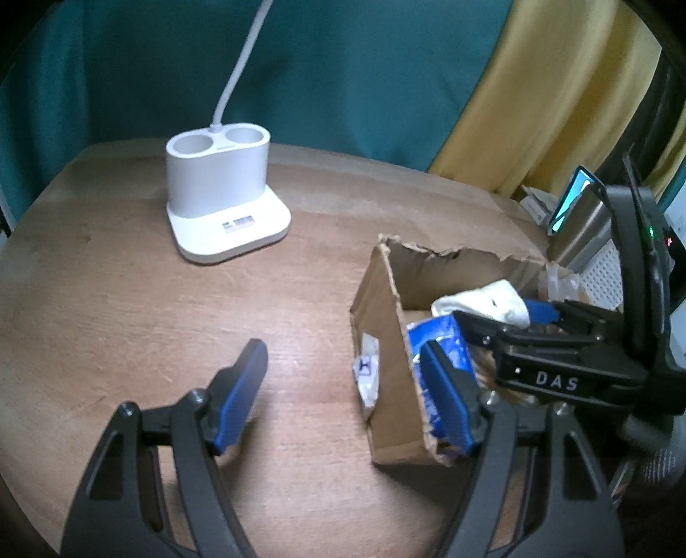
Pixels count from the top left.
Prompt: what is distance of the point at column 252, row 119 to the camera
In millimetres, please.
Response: 303 mm.

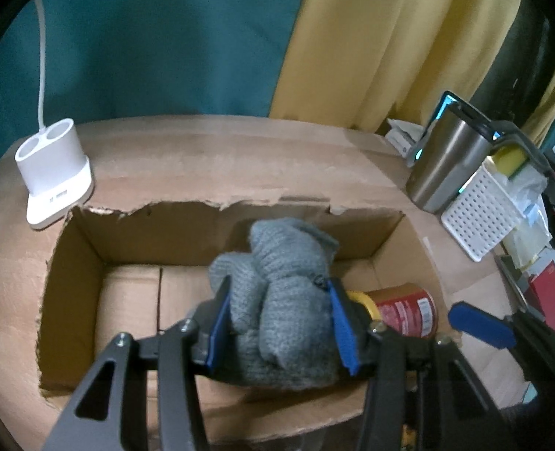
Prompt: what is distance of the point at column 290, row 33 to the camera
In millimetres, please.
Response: 236 mm.

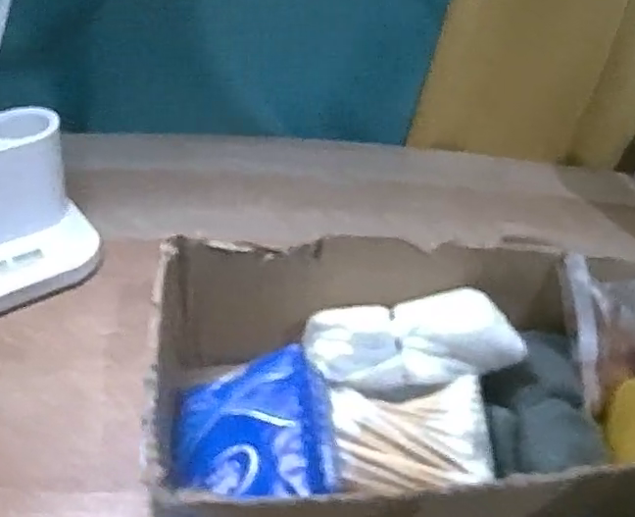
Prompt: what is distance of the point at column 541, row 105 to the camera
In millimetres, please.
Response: 508 mm.

